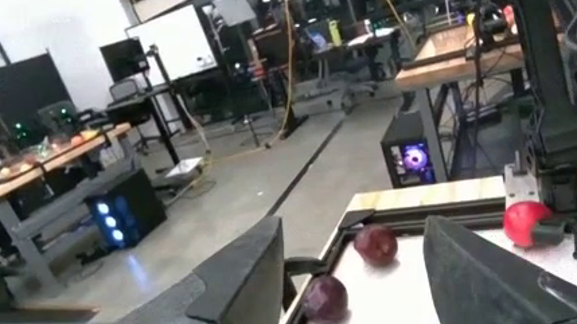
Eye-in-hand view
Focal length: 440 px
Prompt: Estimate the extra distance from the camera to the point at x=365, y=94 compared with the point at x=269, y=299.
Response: 5.02 m

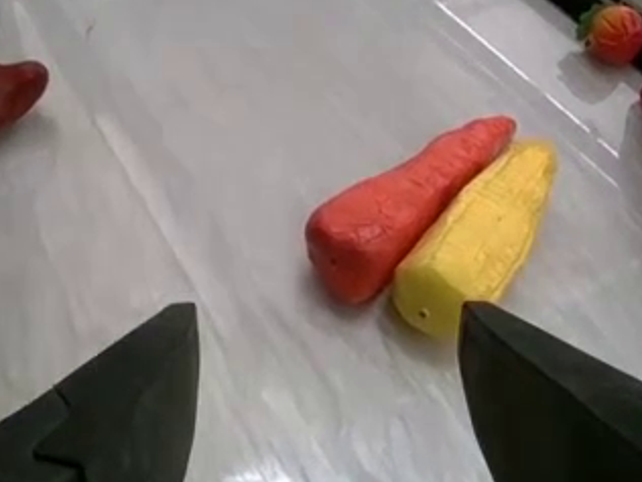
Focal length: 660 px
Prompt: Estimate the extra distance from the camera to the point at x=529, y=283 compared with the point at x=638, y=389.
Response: 0.21 m

